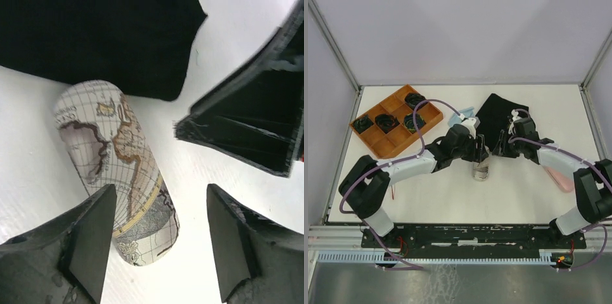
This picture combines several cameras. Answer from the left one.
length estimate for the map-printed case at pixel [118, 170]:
0.151 metres
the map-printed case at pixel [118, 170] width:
0.059 metres
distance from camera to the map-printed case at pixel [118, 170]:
0.191 metres
